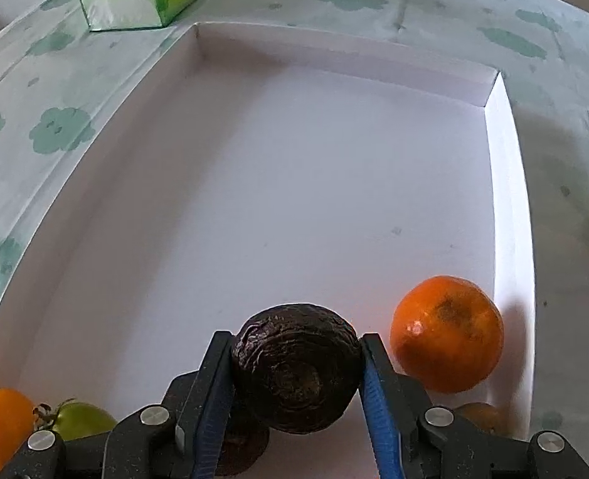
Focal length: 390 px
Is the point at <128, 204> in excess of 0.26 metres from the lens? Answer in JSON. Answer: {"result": false}
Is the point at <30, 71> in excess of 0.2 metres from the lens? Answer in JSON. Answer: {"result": true}
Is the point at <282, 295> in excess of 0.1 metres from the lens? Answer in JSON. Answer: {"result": true}
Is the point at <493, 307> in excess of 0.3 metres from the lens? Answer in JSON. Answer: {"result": false}
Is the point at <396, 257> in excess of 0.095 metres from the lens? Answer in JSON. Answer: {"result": true}
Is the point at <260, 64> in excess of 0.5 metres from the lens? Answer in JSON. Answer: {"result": false}
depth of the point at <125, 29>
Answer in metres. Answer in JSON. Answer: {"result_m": 0.293}
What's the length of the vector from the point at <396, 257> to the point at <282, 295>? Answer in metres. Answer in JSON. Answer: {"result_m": 0.053}
